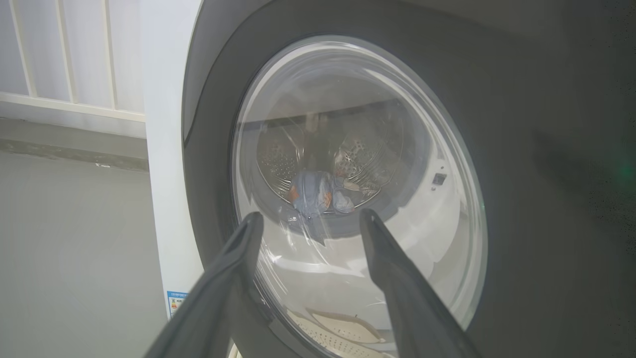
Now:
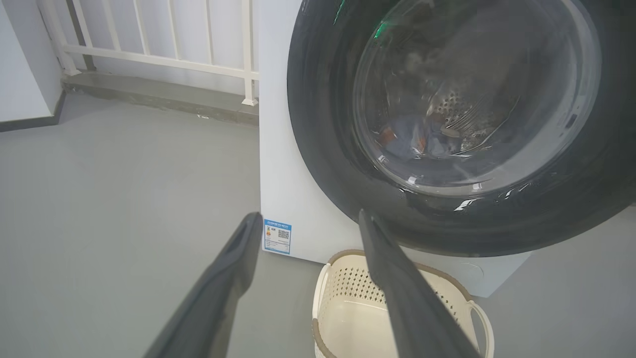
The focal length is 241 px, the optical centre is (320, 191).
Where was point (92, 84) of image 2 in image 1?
out of view
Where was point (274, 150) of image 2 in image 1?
[171, 218]
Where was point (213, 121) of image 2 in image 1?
[116, 170]
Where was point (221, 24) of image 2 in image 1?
[126, 70]
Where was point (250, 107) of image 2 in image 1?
hidden
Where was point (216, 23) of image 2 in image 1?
[121, 68]
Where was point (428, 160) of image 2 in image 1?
[334, 215]
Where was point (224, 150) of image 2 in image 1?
[128, 204]
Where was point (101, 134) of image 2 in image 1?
out of view
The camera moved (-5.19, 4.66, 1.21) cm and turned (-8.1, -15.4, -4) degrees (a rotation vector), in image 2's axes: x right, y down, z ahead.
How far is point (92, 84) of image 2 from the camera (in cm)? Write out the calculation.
In image 1: out of view, so can't triangulate
Depth ≈ 123.4 cm
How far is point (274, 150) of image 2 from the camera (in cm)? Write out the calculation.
In image 1: (171, 218)
Lens distortion: small
Without the rotation = (171, 218) rotated by (8.1, 15.4, 4) degrees = (250, 175)
Shift in y = 175 − 150 = 25 px
Pixels from centre = 175 − 191 = -16 px
Depth = (focal length × move down − pixels from centre × move ahead) ÷ shift = (241 × 4.66 − (-16) × 1.21) ÷ 25 = (1123.06 − (-19.36)) ÷ 25 = 1142.42 ÷ 25 = 45.7 cm
